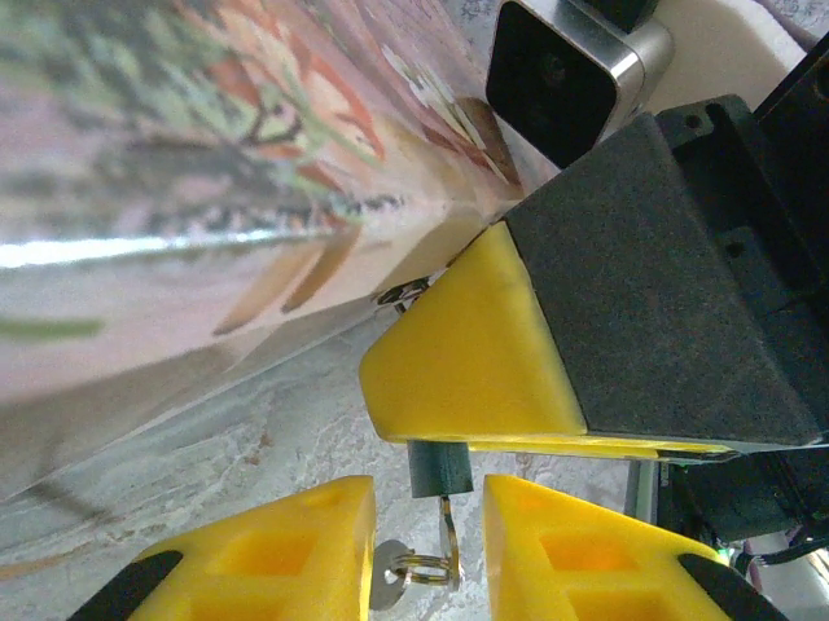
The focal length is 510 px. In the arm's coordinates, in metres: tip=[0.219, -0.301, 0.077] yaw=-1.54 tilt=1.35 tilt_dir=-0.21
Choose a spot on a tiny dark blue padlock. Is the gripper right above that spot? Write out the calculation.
Tiny dark blue padlock: at (441, 466)
Spot straight below the gripper: (427, 502)
Gap right in the picture ≈ 0.003 m
Gap up in the picture ≈ 0.009 m
Picture right, in the arm's axes = (cos(yaw), sin(yaw)) = (cos(-1.54), sin(-1.54)) = (0.031, -1.000)
Picture up, in the arm's axes = (-sin(yaw), cos(yaw)) = (1.000, 0.031)
Move = gap right × picture right + gap up × picture up = 0.003 × (0.031, -1.000) + 0.009 × (1.000, 0.031) = (0.009, -0.003) m
Target = tip + move = (0.219, -0.301) + (0.009, -0.003) = (0.228, -0.304) m
Length of the move = √(0.009² + (-0.003)²) = 0.009 m
Lined up (within 0.02 m)? 0.009 < 0.02, so yes
